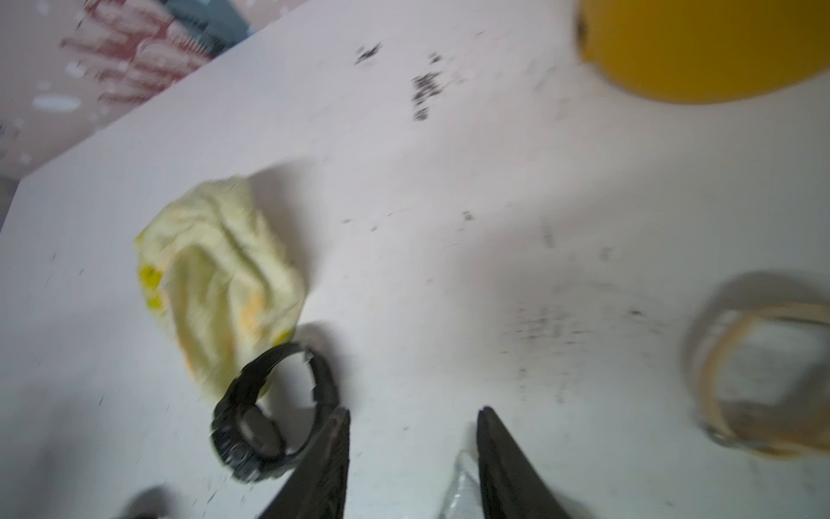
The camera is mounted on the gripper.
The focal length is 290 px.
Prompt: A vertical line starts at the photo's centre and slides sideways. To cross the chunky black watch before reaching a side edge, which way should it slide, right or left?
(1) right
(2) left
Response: (2) left

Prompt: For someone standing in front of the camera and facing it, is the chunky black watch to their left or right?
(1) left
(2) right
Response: (2) right

